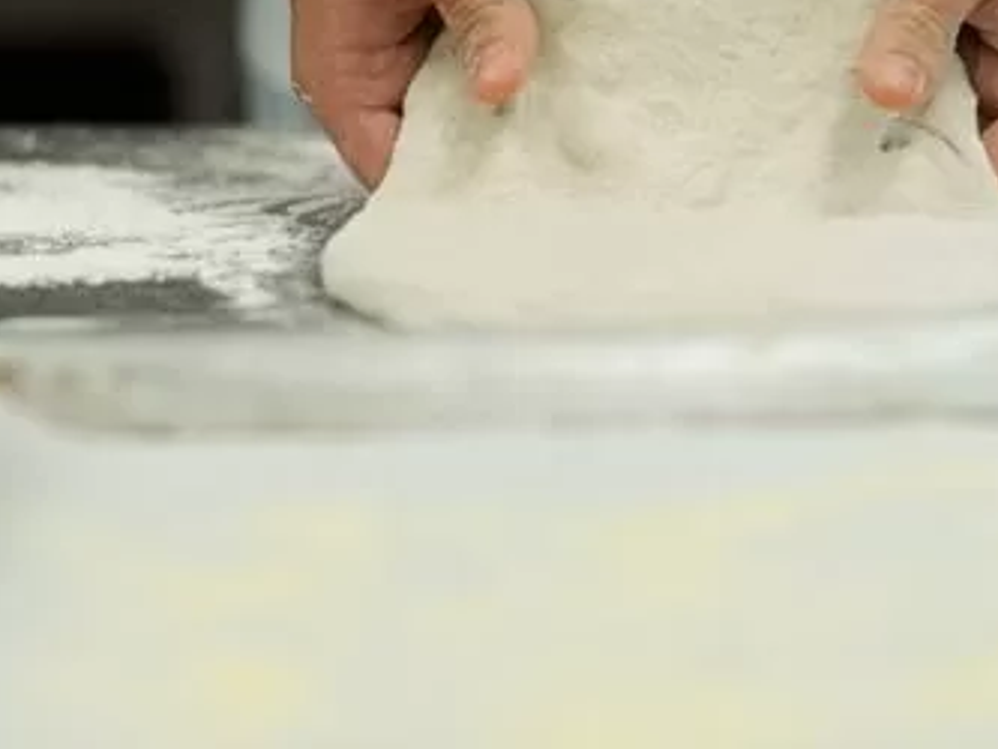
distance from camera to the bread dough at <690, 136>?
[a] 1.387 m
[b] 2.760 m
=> a
